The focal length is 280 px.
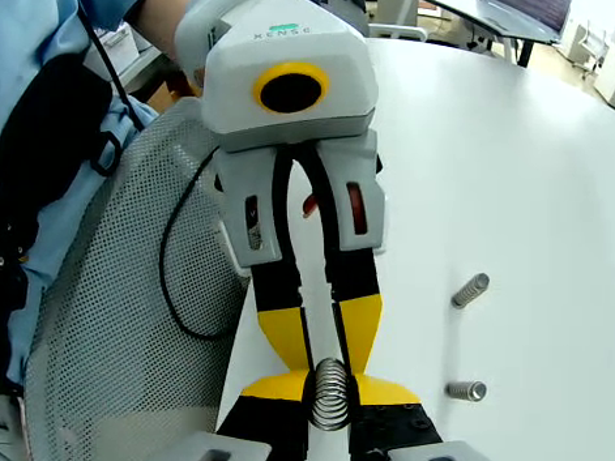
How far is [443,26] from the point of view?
231.6cm

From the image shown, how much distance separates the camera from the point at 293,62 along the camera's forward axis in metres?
0.08

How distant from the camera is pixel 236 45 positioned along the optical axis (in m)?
0.07

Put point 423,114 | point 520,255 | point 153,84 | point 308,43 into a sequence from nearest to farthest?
point 308,43 → point 520,255 → point 423,114 → point 153,84

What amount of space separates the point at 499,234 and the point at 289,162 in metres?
0.25

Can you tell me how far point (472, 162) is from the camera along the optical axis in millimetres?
306

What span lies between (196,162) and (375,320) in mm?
231

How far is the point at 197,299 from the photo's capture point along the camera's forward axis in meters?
0.26

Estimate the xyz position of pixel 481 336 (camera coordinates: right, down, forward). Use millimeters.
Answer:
(159, 97, 205)

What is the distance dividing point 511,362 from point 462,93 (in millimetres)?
426

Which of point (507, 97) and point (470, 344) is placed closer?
point (470, 344)

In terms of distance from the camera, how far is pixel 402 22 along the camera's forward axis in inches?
59.40

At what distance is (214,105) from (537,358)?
0.32 metres

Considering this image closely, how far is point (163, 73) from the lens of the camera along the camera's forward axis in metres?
1.31

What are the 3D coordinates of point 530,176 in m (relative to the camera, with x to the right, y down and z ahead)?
(0.303, -0.078, 0.283)

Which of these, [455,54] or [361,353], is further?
[455,54]

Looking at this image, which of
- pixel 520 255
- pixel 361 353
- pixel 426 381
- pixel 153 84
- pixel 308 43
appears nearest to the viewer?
pixel 308 43

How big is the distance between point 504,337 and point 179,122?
372 mm

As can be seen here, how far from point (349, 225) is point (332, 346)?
5.61 inches

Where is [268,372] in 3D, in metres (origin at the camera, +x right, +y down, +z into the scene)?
(-0.036, 0.126, 0.221)

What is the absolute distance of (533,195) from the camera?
0.879ft

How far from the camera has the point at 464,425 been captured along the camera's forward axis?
168mm

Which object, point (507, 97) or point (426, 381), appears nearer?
point (426, 381)
